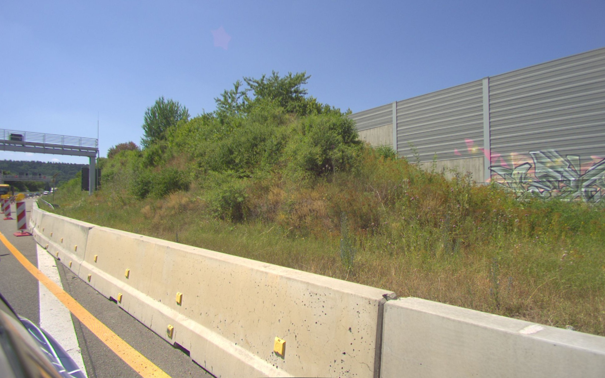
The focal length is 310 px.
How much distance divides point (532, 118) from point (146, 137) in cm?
4012

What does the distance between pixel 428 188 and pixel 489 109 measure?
5.91 m

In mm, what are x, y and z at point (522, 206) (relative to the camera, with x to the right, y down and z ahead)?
(6354, 517, 8903)

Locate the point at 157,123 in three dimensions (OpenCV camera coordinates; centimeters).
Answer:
(-1736, -772, 3883)

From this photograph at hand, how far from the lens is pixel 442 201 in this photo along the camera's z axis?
8083mm

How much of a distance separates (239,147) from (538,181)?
11587 millimetres

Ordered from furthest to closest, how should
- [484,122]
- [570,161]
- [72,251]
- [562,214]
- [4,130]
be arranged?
[4,130] → [484,122] → [570,161] → [562,214] → [72,251]

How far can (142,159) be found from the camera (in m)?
33.0

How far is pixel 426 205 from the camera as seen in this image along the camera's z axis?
818cm

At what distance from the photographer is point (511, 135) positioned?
11447 mm

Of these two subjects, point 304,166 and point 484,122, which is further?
point 484,122

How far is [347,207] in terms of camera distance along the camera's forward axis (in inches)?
341

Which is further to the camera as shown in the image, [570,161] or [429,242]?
[570,161]

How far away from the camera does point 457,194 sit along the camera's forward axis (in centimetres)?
838

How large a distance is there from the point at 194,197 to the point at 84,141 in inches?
1057

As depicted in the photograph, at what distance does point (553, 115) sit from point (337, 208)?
8.22 meters

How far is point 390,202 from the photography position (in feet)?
29.7

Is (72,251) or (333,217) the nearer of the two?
(72,251)

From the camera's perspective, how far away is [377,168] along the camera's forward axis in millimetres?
9954

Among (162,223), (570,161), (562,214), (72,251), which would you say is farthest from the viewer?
(162,223)

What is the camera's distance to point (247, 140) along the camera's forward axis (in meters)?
14.5

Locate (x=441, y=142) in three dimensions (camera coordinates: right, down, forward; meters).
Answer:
(6.16, -1.90, 13.43)

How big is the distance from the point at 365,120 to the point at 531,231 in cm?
1073
